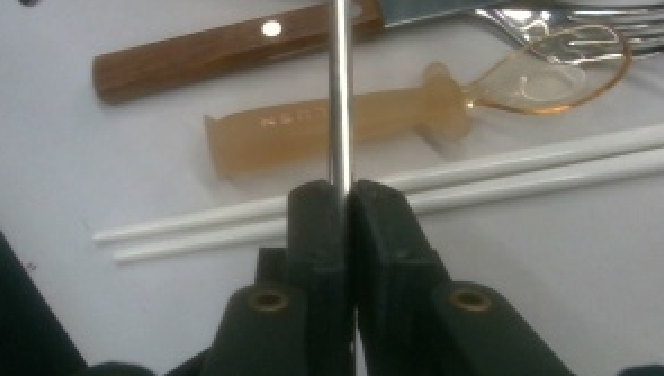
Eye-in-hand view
The surface at (264,226) is at a depth of 14.9 cm.
From the viewpoint of this photo, the surface at (151,41) is 17.1 cm away.
The camera sees the surface at (172,19) at a depth of 17.5 cm.
